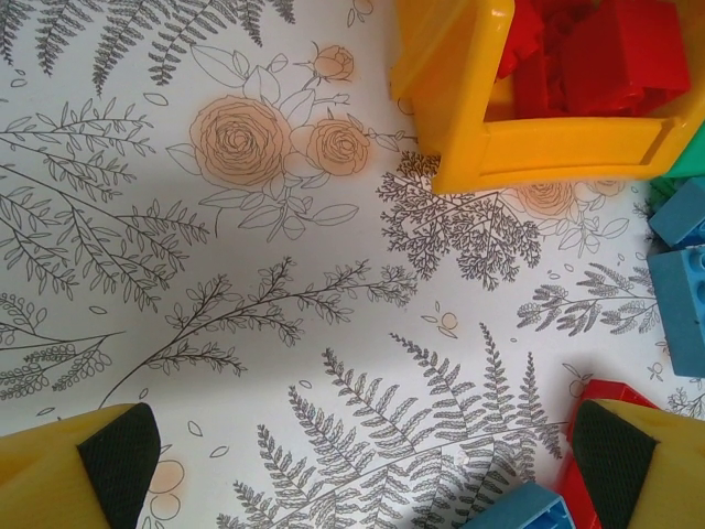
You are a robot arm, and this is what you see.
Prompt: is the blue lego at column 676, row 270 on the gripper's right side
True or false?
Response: True

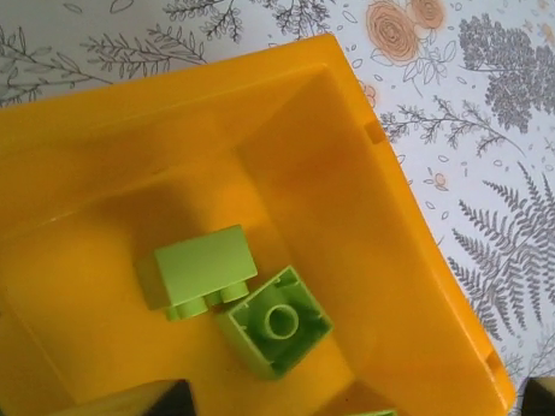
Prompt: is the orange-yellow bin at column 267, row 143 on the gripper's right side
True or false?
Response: False

